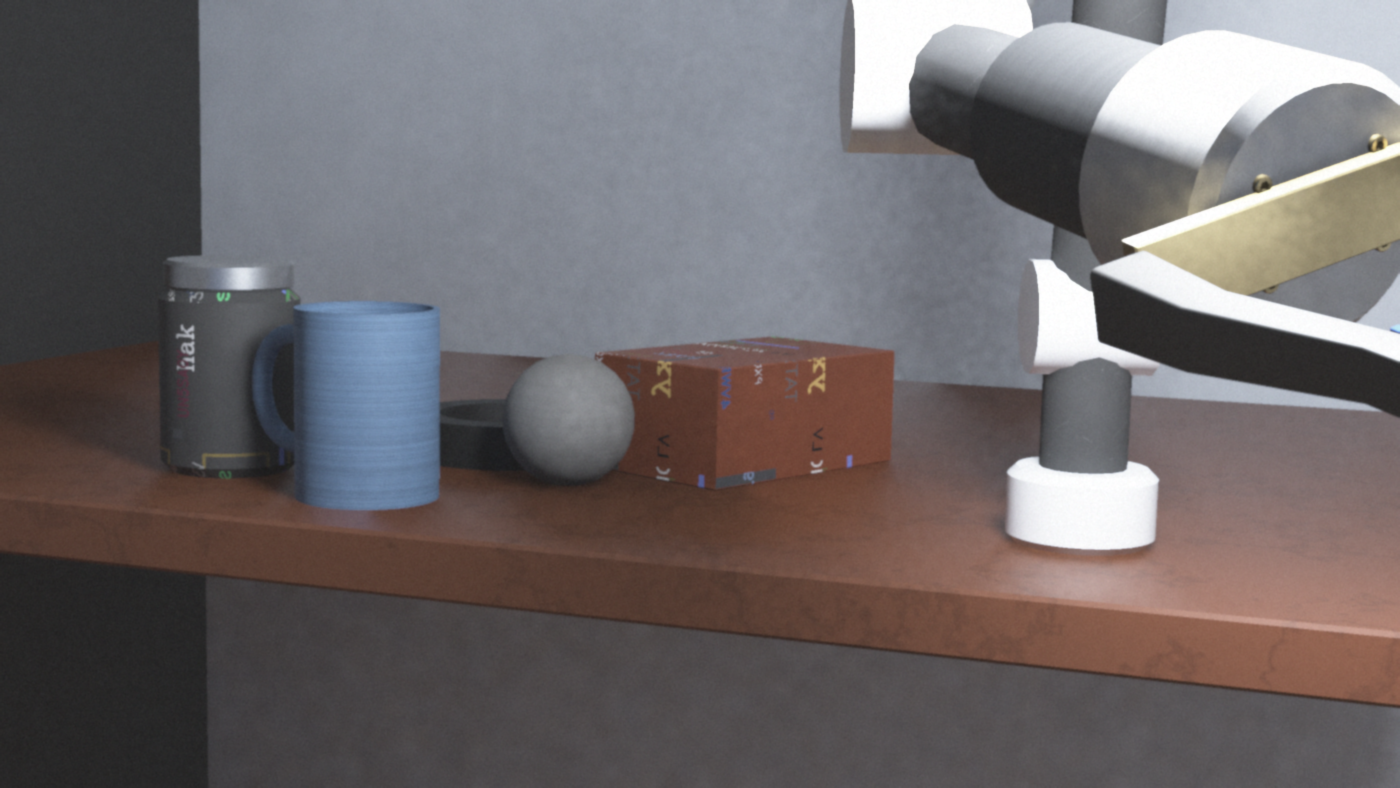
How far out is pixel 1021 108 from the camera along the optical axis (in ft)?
1.79

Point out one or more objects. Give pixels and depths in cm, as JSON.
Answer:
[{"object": "jar", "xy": [219, 363], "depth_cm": 99.9}, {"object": "ball", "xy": [568, 420], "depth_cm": 97.7}]

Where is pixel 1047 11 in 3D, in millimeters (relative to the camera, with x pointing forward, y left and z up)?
(1432, -255, 280)

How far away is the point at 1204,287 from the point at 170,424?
70.1cm

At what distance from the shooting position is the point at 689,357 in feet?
3.44

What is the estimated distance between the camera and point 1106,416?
2.875 ft

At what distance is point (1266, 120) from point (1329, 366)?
8.5cm

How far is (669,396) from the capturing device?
3.365 ft

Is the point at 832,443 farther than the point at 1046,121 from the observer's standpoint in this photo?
Yes

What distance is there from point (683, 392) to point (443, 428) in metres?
0.14

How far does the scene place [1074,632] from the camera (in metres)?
0.79

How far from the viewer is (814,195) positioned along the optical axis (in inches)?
59.34

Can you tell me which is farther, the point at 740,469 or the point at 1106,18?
the point at 740,469

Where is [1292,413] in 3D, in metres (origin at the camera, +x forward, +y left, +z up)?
(1.347, -0.408, -0.013)

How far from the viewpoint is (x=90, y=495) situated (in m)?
0.96

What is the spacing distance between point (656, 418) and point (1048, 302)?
251mm

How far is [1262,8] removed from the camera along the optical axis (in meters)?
1.38

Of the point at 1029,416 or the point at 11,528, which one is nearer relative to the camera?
the point at 11,528
